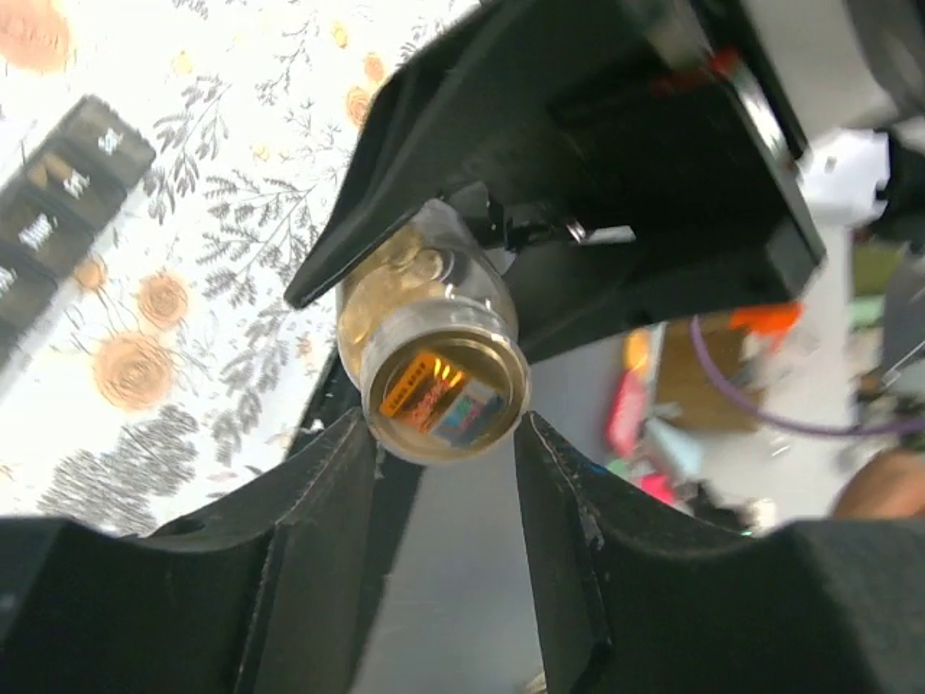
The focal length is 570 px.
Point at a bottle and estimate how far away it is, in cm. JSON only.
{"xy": [435, 362], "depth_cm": 12.6}
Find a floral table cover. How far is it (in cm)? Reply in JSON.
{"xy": [155, 391], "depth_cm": 30.5}
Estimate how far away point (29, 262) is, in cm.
24.4
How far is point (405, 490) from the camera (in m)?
0.452
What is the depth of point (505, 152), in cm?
17.6
